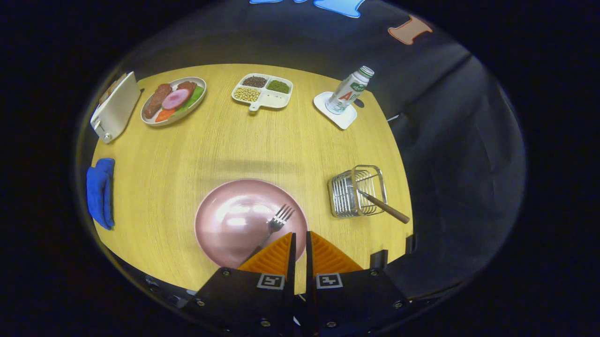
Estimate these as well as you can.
[request] In this picture, how far from the camera is point <416, 178> (cm)? Tell me briefly.
[reply] Roughly 71.3 cm from the viewpoint.
[request] is point <204, 262> more distant from the lens than point <376, 254>
[reply] no
[request] depth from camera for point <253, 81>
In cm, please. Tell me briefly.
[reply] Depth: 37.1 cm.
[request] What's the spatial distance between point <239, 96> and point <253, 81> (cm)? Tell me briefly.
[reply] roughly 9.8 cm
